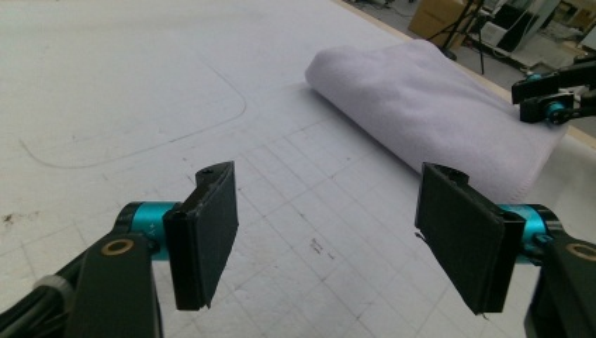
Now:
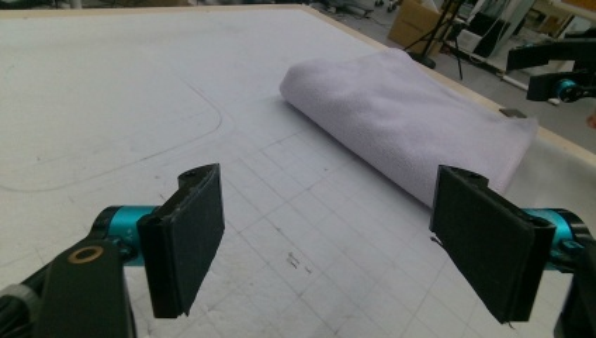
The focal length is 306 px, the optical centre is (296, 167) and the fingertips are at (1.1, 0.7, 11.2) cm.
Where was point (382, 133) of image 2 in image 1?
[411, 122]
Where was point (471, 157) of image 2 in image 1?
[500, 150]
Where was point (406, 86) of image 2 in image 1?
[435, 77]
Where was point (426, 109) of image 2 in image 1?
[453, 101]
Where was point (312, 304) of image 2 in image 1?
[335, 289]
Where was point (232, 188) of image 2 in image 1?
[257, 172]
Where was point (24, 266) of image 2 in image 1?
[64, 238]
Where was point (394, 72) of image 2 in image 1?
[421, 63]
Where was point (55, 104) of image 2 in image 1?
[87, 85]
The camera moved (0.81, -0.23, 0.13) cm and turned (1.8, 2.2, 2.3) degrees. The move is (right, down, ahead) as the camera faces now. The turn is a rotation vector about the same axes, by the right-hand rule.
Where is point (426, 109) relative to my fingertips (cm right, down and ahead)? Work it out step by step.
Same point in image 1: (453, 101)
Lens distortion: small
Corrected for the turn = (453, 101) rotated by (-1.8, -2.2, -2.3) degrees = (435, 106)
Shift in x = 435 - 426 = 9 px, too small to triangulate
Estimated depth: about 27.4 cm
Right of the camera = (x - centre x) * depth / focal length = (426 - 296) * 27.4 / 306 = 11.6 cm
Down from the camera = (y - centre y) * depth / focal length = (109 - 167) * 27.4 / 306 = -5.2 cm
From the fingertips = (right, down, depth) - fingertips = (11.6, -5.2, 27.4) - (1.1, 0.7, 11.2) = (10.5, -5.9, 16.2) cm
If I closed now, would that point be between the fingertips? no
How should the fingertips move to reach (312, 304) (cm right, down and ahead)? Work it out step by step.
Same point in image 1: (335, 289)
Lens distortion: small
Corrected for the turn = (335, 289) rotated by (-1.8, -2.2, -2.3) degrees = (329, 298)
Shift in x = 329 - 312 = 17 px
Pixels from centre = 329 - 296 = 33 px
Depth = (focal length * move right - pixels from centre * move ahead) / shift = (306 * 0.81 - 33 * 0.13) / 17 = (247.86 - 4.29) / 17 = 243.57 / 17 = 14.3 cm
Right of the camera = (x - centre x) * depth / focal length = (312 - 296) * 14.3 / 306 = 0.7 cm
Down from the camera = (y - centre y) * depth / focal length = (304 - 167) * 14.3 / 306 = 6.4 cm
From the fingertips = (right, down, depth) - fingertips = (0.7, 6.4, 14.3) - (1.1, 0.7, 11.2) = (-0.4, 5.7, 3.1) cm
If I closed now, would that point be between the fingertips? no
